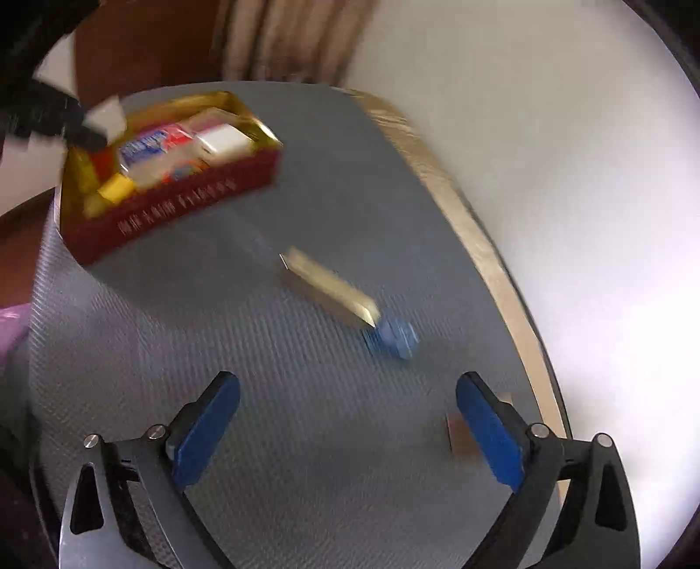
Query: What's nearer the camera in this picture, pixel <134, 301> or pixel <299, 65>?
Result: pixel <134, 301>
Query: Pixel <240, 181> and pixel <385, 411>: which is further from the camera?
Result: pixel <240, 181>
Query: Who's closer to the camera, pixel <136, 357> or pixel <260, 170>?
Result: pixel <136, 357>
Query: What's the spatial distance between pixel <136, 357> and pixel <385, 411>?
Result: approx. 20.8 cm
Query: Estimate, in the real 3D scene, the distance from pixel <240, 181> to pixel <182, 331>.
Result: approx. 16.1 cm
